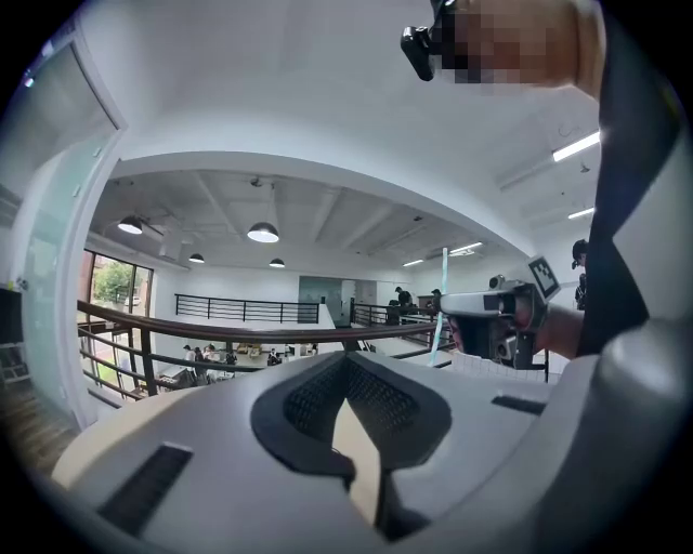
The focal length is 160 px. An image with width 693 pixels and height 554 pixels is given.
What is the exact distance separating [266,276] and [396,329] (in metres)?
6.580

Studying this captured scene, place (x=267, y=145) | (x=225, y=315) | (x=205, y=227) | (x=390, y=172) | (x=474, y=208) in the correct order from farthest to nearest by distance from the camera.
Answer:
1. (x=225, y=315)
2. (x=205, y=227)
3. (x=474, y=208)
4. (x=390, y=172)
5. (x=267, y=145)

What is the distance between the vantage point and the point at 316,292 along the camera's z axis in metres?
7.384

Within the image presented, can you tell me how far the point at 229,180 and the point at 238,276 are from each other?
4380mm

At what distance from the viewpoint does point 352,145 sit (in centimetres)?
125.9

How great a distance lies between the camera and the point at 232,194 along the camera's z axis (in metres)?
3.381

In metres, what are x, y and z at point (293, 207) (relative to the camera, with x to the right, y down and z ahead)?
(-1.452, -1.877, 4.317)

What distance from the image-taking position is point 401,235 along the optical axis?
19.251ft

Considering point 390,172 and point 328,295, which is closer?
point 390,172

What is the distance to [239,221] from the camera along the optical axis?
4.718 meters

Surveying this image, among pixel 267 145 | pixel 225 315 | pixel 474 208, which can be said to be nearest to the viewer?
pixel 267 145

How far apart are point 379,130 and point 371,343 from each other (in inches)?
233.58

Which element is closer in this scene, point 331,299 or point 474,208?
point 474,208

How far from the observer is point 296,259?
269.51 inches

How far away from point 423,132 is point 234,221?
5.544 m

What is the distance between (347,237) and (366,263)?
1884 millimetres

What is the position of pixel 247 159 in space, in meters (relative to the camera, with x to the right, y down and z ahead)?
(-0.739, -0.862, 0.975)

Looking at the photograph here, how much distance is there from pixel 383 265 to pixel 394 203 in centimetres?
421.8

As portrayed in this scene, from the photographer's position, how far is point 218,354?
776.7 cm

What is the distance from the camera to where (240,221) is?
15.597ft

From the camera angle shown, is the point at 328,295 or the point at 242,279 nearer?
the point at 242,279

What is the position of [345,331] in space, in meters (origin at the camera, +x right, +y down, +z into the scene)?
(0.004, 0.390, 1.052)

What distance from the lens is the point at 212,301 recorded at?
568.0 centimetres
